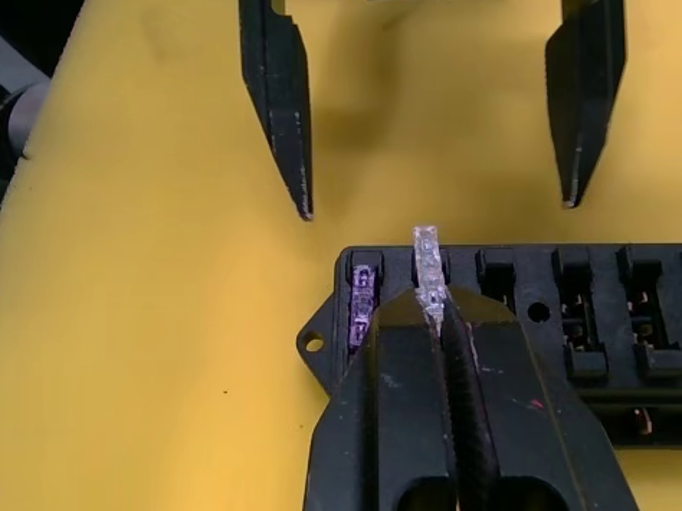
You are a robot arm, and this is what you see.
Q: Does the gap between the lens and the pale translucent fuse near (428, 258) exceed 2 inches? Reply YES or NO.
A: YES.
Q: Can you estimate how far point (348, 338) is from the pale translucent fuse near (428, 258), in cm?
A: 3.4 centimetres.
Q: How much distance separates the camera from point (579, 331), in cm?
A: 12.3 centimetres.
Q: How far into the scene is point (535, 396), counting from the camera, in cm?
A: 6.5 centimetres.
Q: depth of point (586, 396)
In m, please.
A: 0.117 metres.
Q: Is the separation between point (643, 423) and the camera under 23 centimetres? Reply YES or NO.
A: YES.
